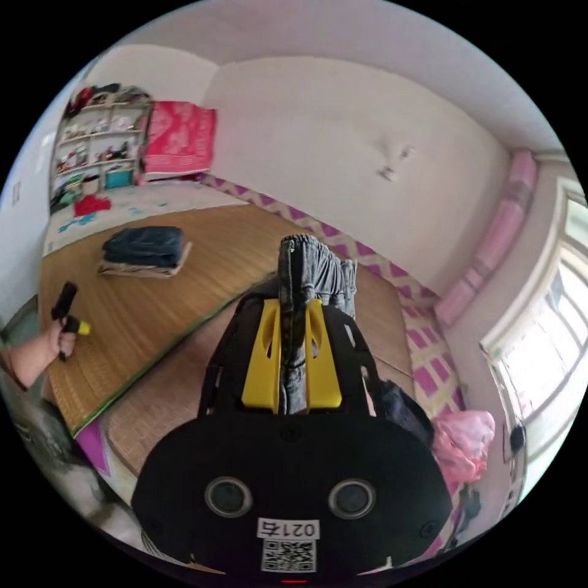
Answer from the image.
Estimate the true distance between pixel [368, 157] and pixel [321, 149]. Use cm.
56.8 centimeters.
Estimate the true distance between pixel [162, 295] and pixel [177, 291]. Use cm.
8.2 centimeters.
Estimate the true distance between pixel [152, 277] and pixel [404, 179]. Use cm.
237.9 centimeters.
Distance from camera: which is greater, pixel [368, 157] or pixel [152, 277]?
Pixel [368, 157].
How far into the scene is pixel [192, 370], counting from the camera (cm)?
52.8 centimeters.
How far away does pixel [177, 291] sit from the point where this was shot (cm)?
73.1 centimeters.
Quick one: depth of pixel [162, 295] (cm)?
67.1 centimeters.
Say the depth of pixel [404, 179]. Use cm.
142.0 centimeters.
